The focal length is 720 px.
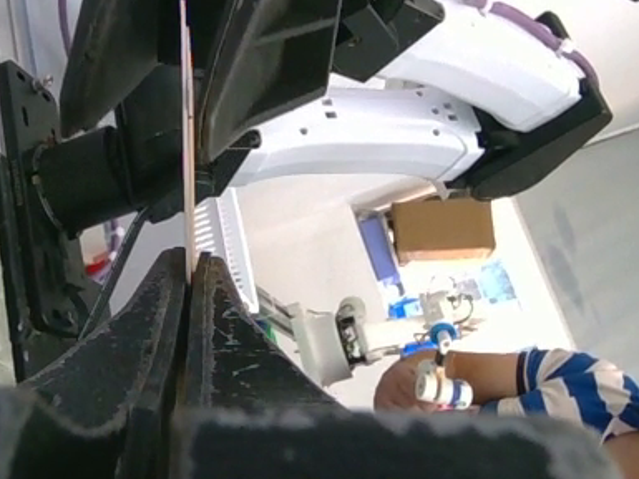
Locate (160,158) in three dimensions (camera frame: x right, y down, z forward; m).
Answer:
(-0.098, -0.050, 0.430)

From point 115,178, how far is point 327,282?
84.62 inches

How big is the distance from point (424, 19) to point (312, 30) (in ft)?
0.56

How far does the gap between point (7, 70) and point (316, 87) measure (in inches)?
13.29

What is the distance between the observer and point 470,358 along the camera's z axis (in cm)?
139.7

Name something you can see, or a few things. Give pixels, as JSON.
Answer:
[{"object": "orange card", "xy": [186, 115]}]

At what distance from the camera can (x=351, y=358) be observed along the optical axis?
3.889 feet

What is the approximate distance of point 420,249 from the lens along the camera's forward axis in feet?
8.63

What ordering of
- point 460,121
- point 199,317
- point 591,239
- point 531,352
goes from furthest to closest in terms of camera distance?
point 591,239, point 531,352, point 460,121, point 199,317

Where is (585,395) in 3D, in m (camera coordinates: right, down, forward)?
(0.443, 0.261, 1.301)

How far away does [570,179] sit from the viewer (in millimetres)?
2782

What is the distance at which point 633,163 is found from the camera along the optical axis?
9.099ft

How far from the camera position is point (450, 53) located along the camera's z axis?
0.42 m

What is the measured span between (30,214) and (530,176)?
0.37 m

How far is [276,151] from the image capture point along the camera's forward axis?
457mm

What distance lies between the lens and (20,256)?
434 millimetres

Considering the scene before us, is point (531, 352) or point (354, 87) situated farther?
point (531, 352)

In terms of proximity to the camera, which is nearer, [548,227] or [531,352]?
[531,352]
